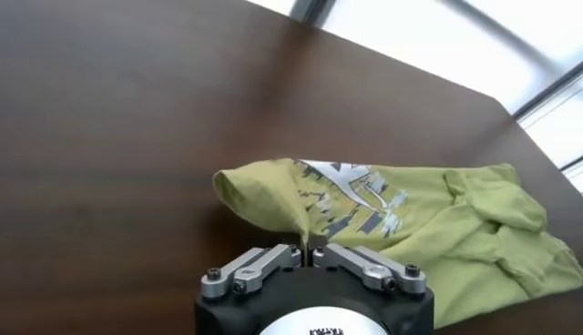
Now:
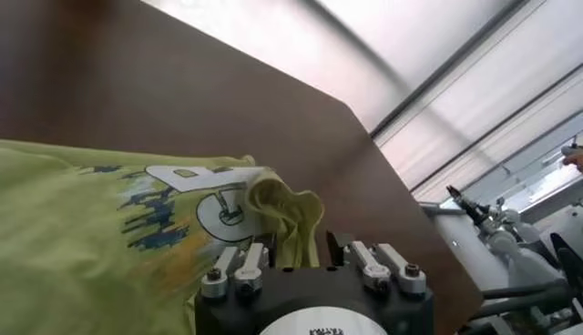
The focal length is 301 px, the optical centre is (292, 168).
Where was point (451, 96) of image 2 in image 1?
out of view
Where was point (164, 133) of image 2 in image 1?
[406, 143]
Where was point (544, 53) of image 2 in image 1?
out of view
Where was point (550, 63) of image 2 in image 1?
out of view
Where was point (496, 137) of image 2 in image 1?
out of view
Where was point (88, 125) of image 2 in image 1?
[379, 142]
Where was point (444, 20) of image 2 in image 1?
out of view
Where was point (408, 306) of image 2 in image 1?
on the gripper
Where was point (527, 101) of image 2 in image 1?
out of view
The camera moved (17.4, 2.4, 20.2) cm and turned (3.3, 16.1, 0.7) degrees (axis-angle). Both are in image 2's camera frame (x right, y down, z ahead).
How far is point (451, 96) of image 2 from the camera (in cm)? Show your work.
In image 1: out of view, so can't triangulate
Depth ~ 139.9 cm
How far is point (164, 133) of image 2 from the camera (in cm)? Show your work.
In image 1: (406, 143)
Lens distortion: small
With the camera's turn undone = (406, 143) rotated by (-3.3, -16.1, -0.7) degrees = (316, 161)
Shift in x = 316 - 164 = 152 px
Pixels from centre = 316 - 292 = 24 px
Depth = (focal length * move right - pixels from centre * move ahead) / shift = (301 * 17.4 - 24 * 20.2) / 152 = (5237.4 - 484.8) / 152 = 4752.6 / 152 = 31.3 cm
